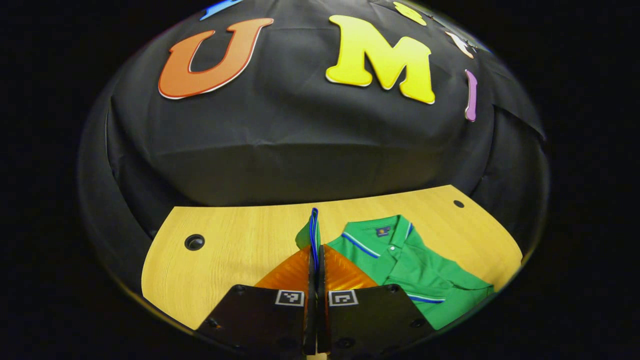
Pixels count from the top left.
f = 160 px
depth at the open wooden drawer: not found
pixel of the collar: (382, 235)
